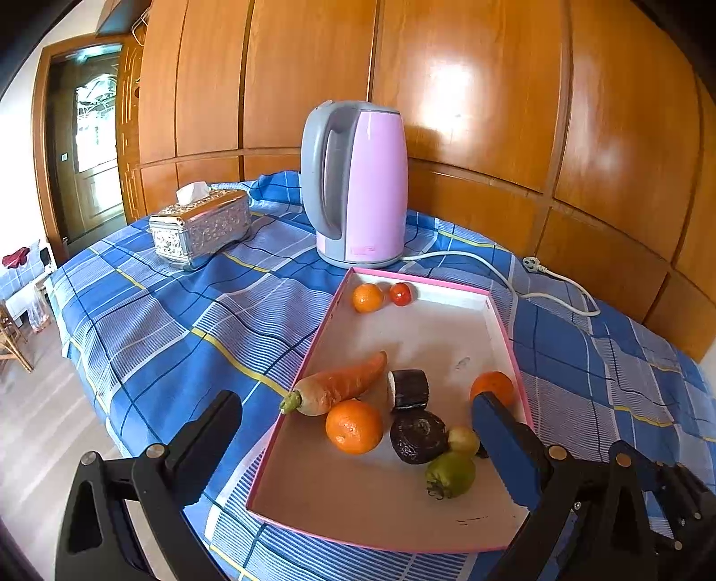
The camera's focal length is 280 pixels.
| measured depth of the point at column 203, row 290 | 33 centimeters |
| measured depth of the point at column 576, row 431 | 19 centimeters |
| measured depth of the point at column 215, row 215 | 40 centimeters |
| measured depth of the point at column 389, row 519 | 14 centimeters |
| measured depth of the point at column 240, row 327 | 29 centimeters |
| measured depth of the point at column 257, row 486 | 13 centimeters |
